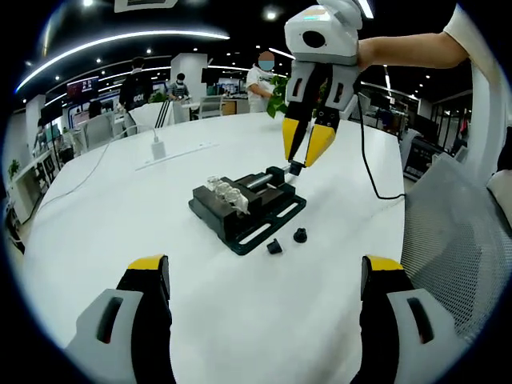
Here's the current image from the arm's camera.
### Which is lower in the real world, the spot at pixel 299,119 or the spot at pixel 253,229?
the spot at pixel 253,229

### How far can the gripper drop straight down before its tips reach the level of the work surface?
2.3 inches

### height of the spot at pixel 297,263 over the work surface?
0.0 inches

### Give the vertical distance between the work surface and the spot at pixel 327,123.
5.8 inches

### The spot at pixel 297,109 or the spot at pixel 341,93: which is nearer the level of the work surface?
the spot at pixel 297,109

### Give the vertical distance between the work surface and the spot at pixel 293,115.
5.9 inches

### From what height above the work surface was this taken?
6.7 inches

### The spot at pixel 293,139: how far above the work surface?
4.9 inches

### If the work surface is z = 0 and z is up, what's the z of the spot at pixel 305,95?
6.9 inches

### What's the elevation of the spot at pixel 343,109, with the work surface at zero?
6.5 inches

